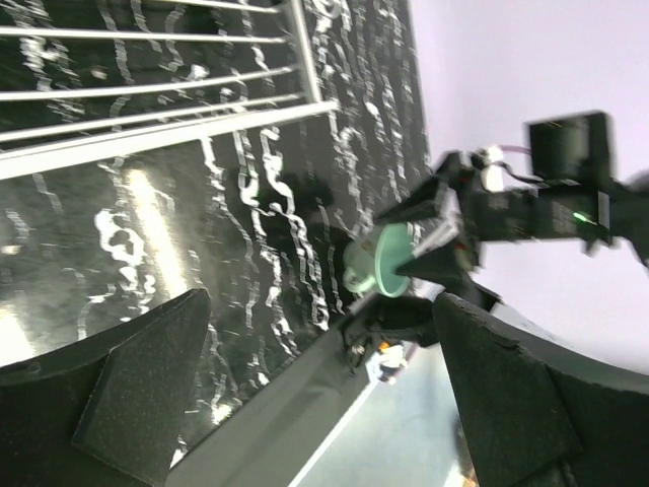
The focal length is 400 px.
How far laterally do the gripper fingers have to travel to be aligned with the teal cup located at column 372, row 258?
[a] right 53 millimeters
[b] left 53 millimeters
a
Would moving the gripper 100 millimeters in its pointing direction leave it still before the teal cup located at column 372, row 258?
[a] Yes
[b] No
a
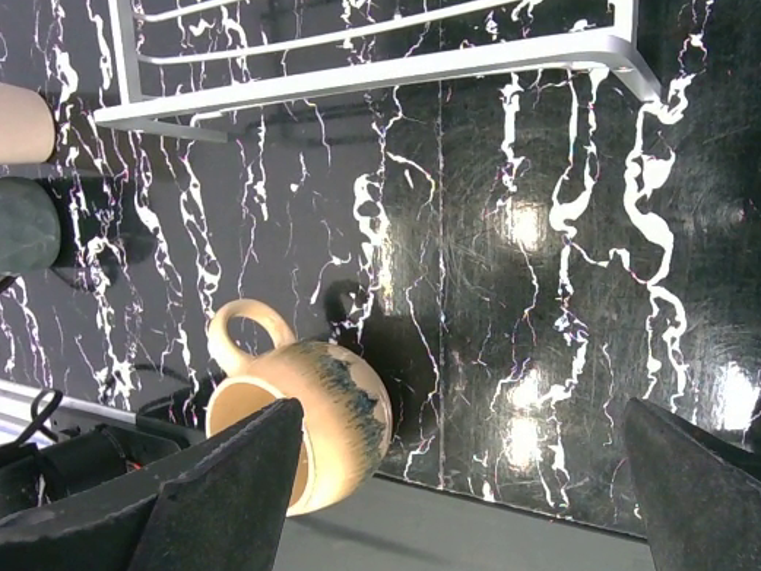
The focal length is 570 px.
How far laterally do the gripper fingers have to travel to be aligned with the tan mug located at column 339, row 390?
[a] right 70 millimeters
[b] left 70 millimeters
b
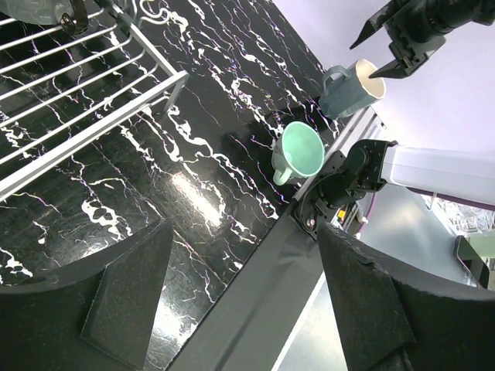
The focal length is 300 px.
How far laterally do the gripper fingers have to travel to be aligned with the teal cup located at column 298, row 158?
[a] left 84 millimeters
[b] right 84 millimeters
b
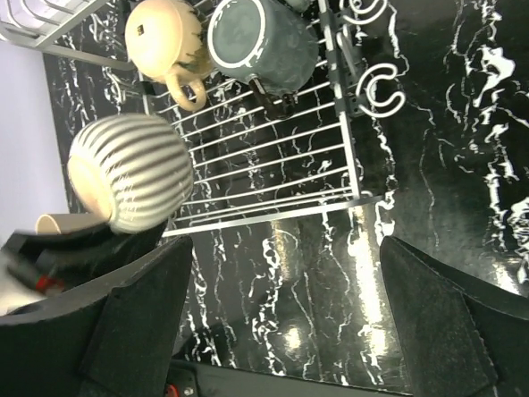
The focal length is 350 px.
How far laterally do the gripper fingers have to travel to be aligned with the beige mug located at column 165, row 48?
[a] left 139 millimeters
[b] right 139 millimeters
a
